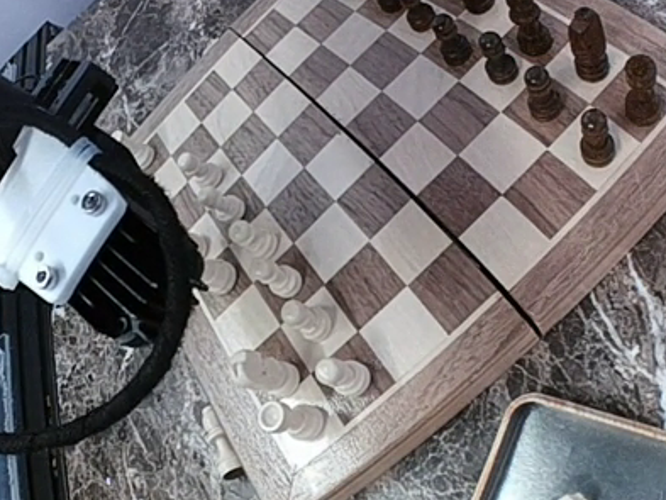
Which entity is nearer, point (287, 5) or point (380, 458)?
point (380, 458)

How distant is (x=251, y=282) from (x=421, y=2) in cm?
17.3

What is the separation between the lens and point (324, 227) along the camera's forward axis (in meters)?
0.288

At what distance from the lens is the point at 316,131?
0.312 metres

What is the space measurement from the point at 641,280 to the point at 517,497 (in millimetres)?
106

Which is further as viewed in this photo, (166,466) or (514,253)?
(166,466)

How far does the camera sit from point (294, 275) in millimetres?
280

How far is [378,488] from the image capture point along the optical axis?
0.255 meters

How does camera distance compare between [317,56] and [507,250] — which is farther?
[317,56]

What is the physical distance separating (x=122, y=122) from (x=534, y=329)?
0.369 metres

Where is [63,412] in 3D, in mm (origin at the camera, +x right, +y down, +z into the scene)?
(-189, 117, 370)

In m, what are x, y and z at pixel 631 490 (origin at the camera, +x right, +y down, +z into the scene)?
(0.124, 0.095, 0.203)

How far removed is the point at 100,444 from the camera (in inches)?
13.50

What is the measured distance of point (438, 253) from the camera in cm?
25.5

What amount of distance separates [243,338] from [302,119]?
12.5 centimetres

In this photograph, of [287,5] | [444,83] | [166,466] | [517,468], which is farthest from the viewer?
[287,5]

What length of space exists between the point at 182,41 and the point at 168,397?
29.2cm

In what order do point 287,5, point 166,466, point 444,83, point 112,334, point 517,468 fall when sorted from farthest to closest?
point 287,5, point 166,466, point 444,83, point 517,468, point 112,334

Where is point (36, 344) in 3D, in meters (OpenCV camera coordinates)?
(-0.231, 0.076, 0.411)

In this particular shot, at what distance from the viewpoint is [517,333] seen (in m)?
0.226

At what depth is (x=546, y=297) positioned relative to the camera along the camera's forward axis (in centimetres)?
22.5

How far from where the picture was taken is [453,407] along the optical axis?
23.9 cm

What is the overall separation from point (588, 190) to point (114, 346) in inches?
11.92
